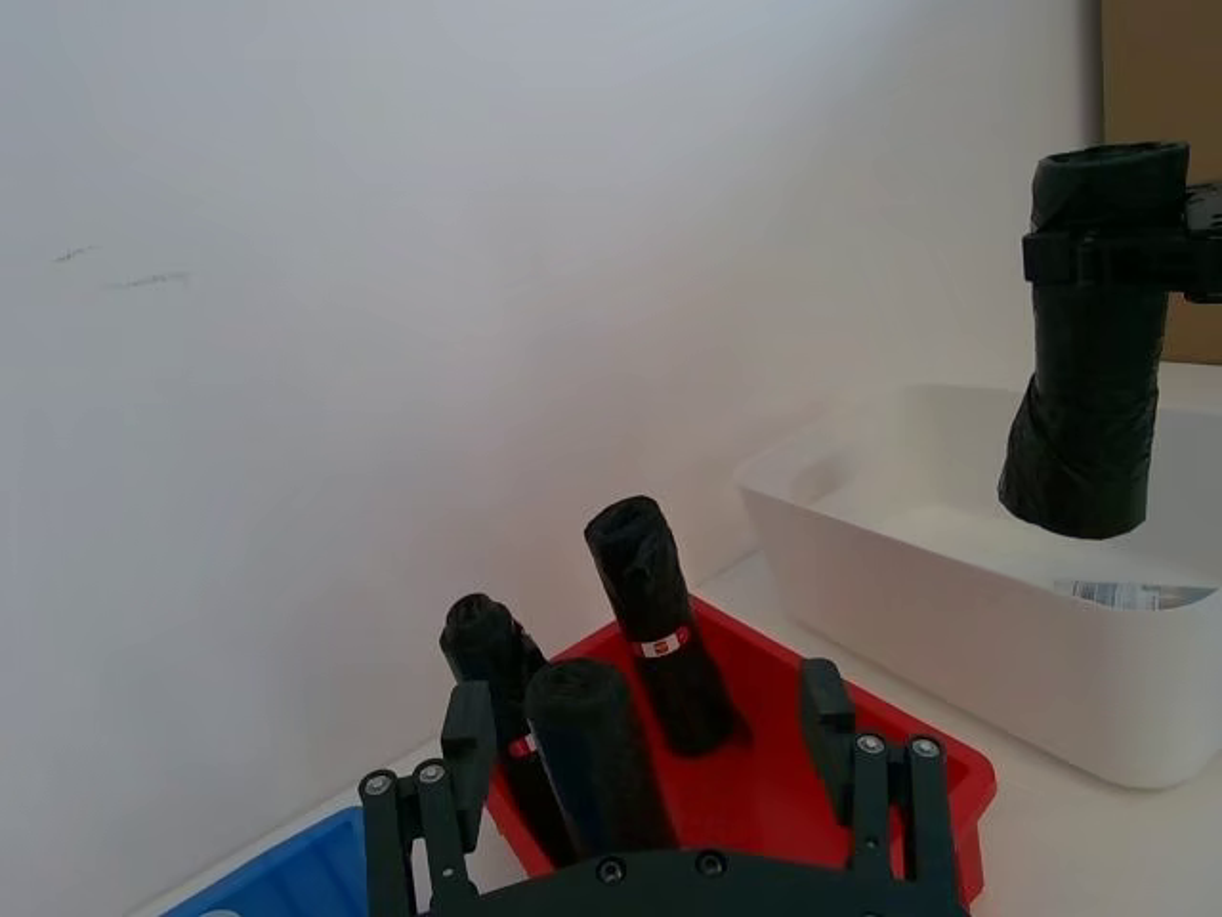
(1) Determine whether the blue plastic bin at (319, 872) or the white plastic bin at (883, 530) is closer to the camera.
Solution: blue plastic bin
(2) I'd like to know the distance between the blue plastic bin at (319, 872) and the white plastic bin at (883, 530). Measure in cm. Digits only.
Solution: 45.9
